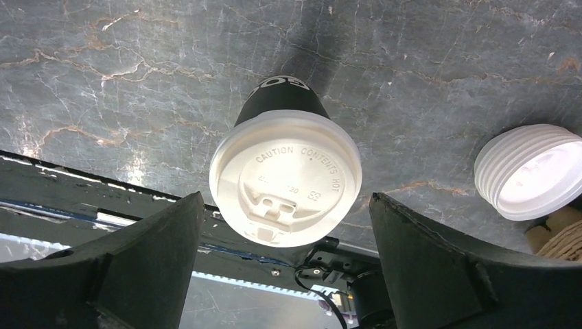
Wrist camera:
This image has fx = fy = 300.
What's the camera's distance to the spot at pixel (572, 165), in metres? It's 0.256 m away.
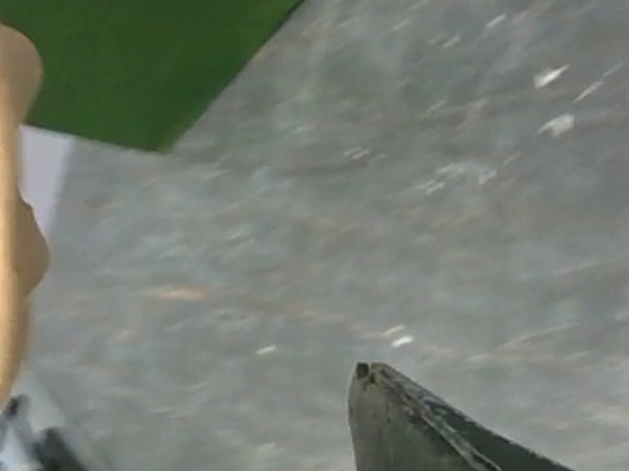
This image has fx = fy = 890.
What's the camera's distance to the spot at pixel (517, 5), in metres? It's 0.448 m away.
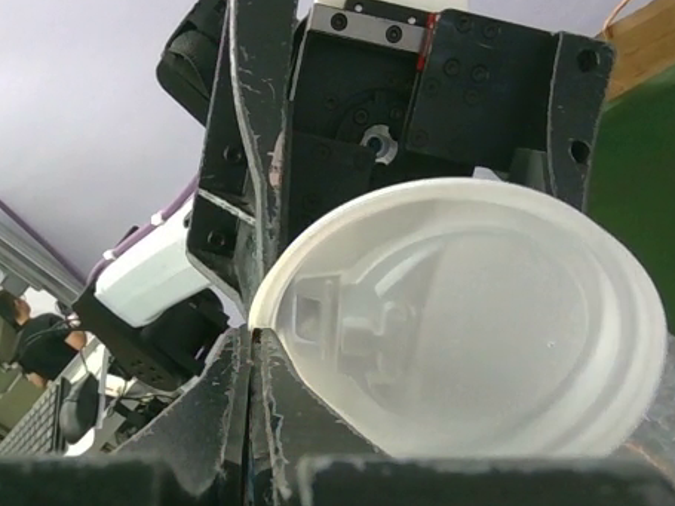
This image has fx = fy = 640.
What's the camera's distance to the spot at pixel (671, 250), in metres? It's 0.549 m away.
